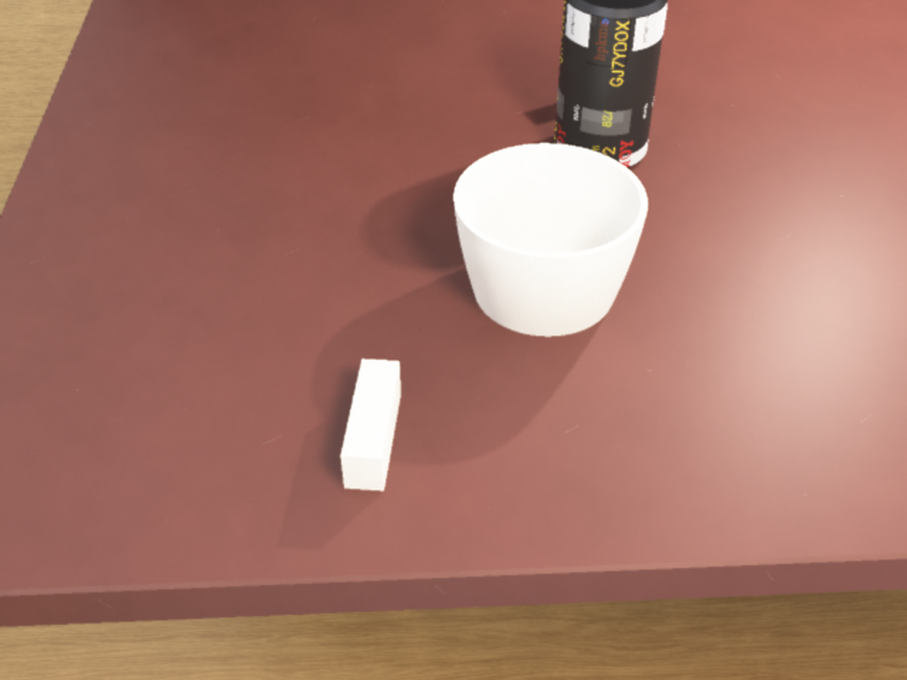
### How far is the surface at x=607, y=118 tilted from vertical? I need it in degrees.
~0 deg

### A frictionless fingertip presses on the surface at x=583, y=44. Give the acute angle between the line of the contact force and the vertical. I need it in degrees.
~90 deg

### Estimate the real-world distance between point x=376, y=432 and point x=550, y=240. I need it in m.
~0.210 meters

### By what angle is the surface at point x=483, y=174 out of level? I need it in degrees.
~85 deg

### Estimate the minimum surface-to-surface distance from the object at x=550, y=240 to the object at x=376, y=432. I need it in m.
~0.074 meters

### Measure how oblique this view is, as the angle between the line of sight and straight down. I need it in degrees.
~47 deg

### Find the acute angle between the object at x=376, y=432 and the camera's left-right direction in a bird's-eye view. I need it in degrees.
~85 deg

